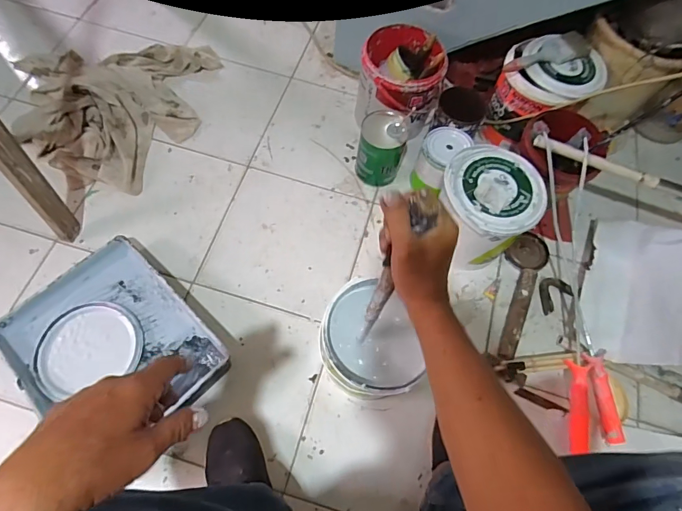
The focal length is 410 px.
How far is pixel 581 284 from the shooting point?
2.806ft

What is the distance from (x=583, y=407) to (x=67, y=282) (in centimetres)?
100.1

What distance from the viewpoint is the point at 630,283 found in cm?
82.2

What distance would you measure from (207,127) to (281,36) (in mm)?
385

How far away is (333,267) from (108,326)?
0.448 m

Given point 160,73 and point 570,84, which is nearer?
point 570,84

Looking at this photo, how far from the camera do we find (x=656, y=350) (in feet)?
2.438

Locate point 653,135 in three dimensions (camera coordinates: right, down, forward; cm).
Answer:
(77.2, -29.6, 102.2)

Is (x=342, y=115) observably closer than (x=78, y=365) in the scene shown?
No

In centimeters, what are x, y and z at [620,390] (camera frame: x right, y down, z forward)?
(55.2, 26.6, 81.4)

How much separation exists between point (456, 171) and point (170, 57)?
2.704ft

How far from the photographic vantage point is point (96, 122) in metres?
0.983

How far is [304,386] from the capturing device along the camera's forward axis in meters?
0.781

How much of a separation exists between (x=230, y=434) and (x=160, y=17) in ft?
3.661

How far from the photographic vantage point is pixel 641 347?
0.766m

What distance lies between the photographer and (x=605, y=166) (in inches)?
31.63

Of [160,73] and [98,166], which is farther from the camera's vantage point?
[160,73]

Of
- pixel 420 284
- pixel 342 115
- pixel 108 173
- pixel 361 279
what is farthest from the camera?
pixel 342 115

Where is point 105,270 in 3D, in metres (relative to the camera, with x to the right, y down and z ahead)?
(-0.476, 0.029, 0.833)

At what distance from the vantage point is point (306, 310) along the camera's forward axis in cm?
84.0

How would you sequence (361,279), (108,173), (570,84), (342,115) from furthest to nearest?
(342,115) > (108,173) > (570,84) > (361,279)

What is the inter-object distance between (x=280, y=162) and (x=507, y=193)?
20.53 inches

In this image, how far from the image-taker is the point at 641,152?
3.376 feet
